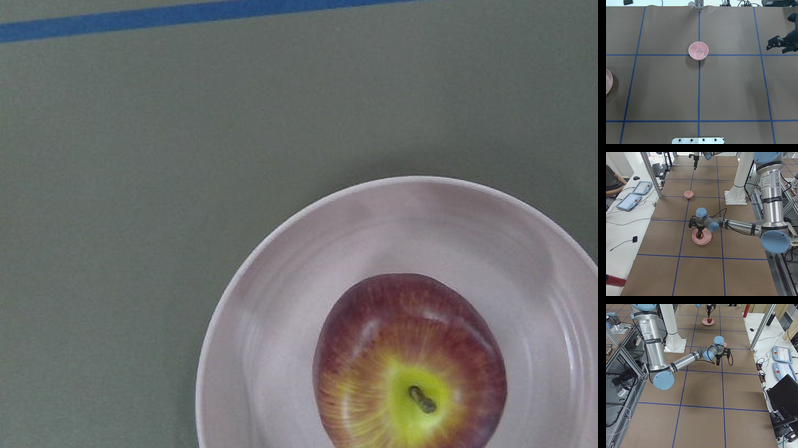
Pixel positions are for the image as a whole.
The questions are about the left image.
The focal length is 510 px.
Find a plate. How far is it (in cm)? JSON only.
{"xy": [548, 284], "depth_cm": 25.1}
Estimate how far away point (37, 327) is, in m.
0.263
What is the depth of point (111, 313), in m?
0.263
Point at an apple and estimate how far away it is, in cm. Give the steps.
Location: (411, 376)
Edge pixels: (314, 360), (503, 360)
Span in the image = 503 - 314 = 189 px
Physical span ≈ 7.3 cm
Distance from the camera = focal length × physical span / span in the image = 510 × 7.3 / 189 = 19.7 cm
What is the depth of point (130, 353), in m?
0.262
